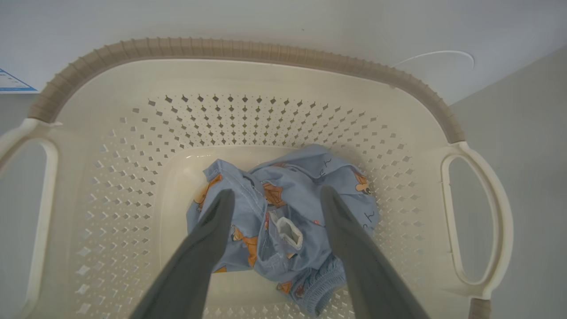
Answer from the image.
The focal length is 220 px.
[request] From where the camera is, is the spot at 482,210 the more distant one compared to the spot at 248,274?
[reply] yes
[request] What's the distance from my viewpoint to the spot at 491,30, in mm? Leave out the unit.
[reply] 175
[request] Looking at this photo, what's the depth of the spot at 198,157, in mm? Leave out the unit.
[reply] 270
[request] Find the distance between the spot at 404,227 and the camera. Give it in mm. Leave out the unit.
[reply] 205
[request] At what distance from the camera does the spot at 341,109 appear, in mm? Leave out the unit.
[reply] 208
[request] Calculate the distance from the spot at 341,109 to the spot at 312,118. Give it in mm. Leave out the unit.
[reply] 32
